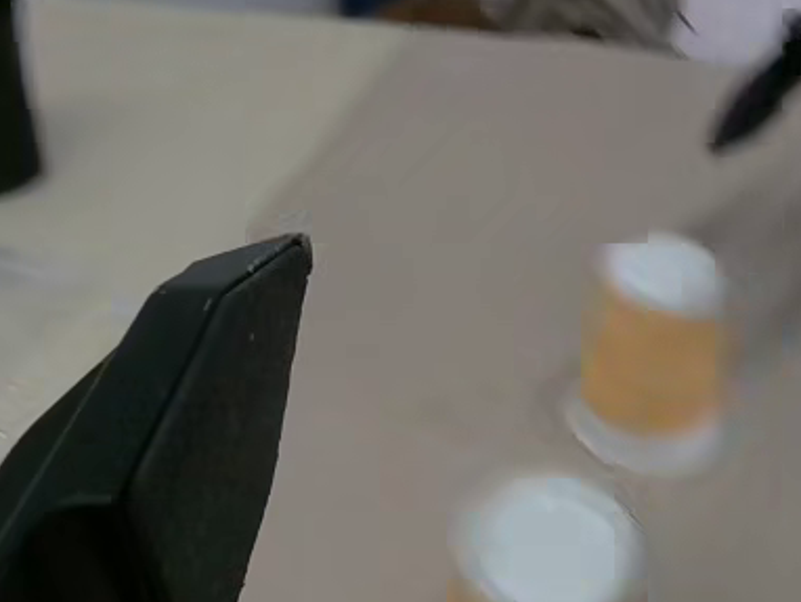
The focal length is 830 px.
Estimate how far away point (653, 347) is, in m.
0.326
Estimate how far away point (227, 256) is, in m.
0.085
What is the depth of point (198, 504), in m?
0.067
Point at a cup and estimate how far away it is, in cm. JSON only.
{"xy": [646, 403], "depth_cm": 33.6}
